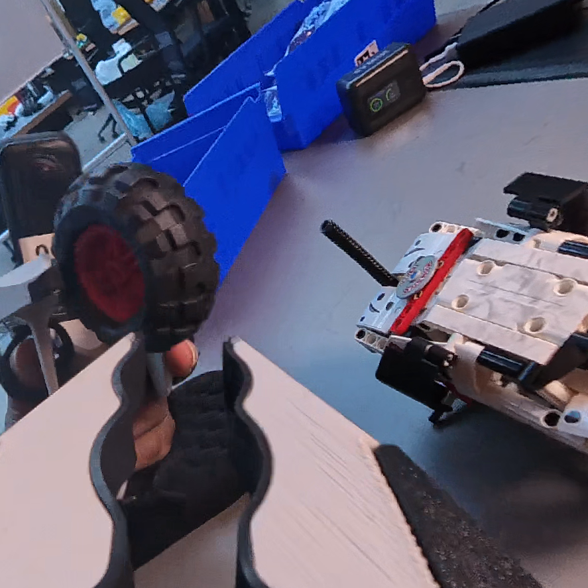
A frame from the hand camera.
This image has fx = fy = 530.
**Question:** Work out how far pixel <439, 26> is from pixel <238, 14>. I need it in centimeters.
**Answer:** Just about 347.9 centimeters.

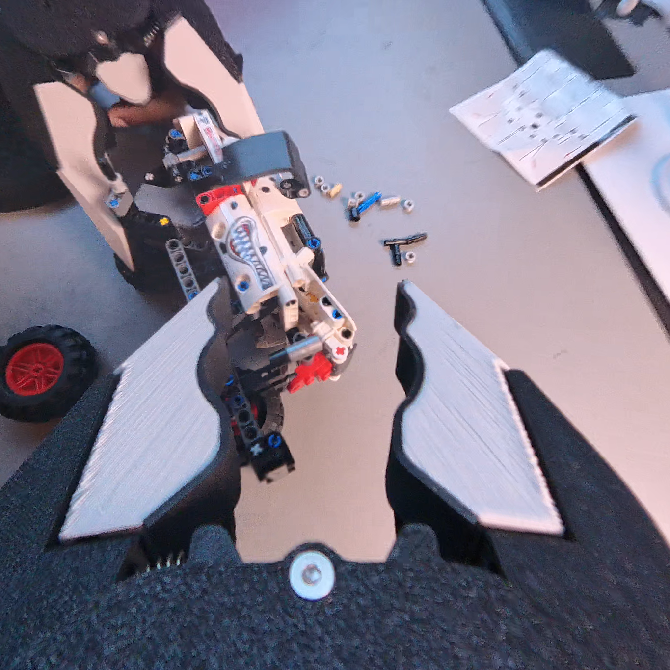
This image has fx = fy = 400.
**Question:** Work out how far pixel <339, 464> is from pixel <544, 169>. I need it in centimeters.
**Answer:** Just about 28.4 centimeters.

